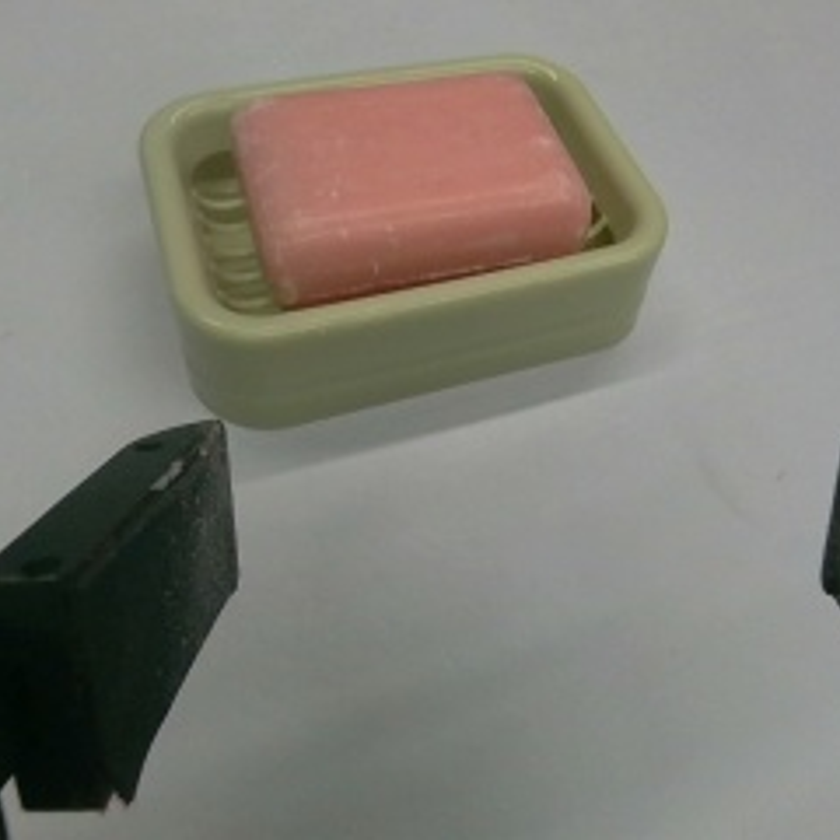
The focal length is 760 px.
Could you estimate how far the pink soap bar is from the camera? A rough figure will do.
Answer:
Around 171 mm.
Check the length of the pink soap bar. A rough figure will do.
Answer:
About 74 mm.
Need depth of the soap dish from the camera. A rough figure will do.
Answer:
168 mm, roughly.
